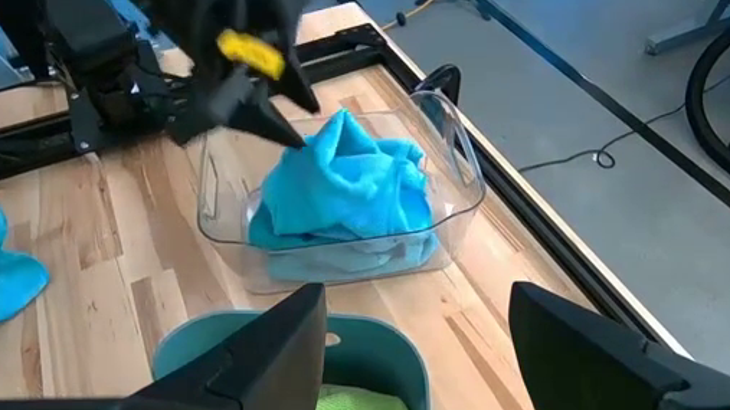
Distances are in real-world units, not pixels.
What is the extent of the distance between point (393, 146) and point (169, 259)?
271 mm

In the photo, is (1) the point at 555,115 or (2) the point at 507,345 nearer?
(2) the point at 507,345

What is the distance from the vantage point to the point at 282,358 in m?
0.07

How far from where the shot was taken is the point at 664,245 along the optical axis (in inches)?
58.81

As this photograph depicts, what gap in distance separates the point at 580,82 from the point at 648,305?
1.10 meters

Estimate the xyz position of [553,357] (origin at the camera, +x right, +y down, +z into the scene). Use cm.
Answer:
(3.4, 2.7, 8.2)

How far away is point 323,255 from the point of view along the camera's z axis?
435 mm

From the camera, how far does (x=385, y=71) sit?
707 mm

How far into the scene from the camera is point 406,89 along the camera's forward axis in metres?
0.68

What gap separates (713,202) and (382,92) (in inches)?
60.43

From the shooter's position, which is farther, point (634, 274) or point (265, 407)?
point (634, 274)

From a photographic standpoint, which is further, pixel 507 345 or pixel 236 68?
pixel 507 345

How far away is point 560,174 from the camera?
1.71 metres

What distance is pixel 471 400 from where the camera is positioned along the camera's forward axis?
402 millimetres

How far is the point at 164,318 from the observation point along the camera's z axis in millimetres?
458

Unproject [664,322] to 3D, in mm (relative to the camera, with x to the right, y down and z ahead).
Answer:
(884, 348, 1324)

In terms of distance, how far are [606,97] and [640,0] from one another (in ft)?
3.09

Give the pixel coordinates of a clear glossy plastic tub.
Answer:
(452, 164)
